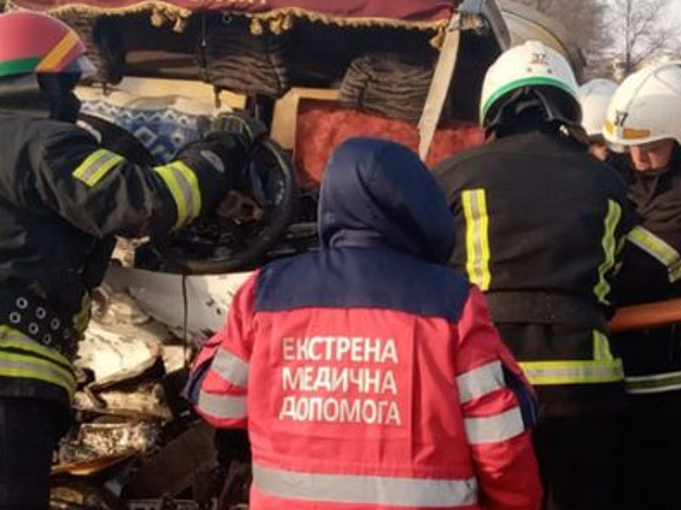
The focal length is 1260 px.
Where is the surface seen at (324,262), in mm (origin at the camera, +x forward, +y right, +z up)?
(2656, -30, -18)

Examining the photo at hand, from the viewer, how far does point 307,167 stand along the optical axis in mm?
4976

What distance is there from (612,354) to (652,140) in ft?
3.26

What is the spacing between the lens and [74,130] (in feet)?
10.9

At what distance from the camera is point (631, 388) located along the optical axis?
4.04 meters

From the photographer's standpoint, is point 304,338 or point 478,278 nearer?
point 304,338

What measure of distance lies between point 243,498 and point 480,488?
1153 millimetres

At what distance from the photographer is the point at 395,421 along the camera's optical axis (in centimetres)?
249

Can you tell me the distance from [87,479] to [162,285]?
2.07ft

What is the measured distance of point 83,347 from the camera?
3908 millimetres

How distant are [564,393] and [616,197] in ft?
1.95

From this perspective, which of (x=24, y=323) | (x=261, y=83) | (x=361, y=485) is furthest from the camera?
(x=261, y=83)

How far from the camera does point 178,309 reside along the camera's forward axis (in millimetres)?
3888

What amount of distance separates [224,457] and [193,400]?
95 cm

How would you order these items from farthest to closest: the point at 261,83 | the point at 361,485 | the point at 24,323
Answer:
the point at 261,83
the point at 24,323
the point at 361,485

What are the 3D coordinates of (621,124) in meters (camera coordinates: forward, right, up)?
(4.29, 0.96, 0.45)

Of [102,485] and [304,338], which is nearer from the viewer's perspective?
[304,338]

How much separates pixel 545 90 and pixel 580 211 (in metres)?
0.41

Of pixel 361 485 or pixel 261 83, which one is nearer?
pixel 361 485

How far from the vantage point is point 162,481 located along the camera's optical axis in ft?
12.2

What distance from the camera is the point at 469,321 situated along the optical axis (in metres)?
2.55

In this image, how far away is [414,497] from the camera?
8.11 ft

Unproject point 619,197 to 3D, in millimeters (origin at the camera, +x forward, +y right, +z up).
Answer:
(3539, 793, 164)
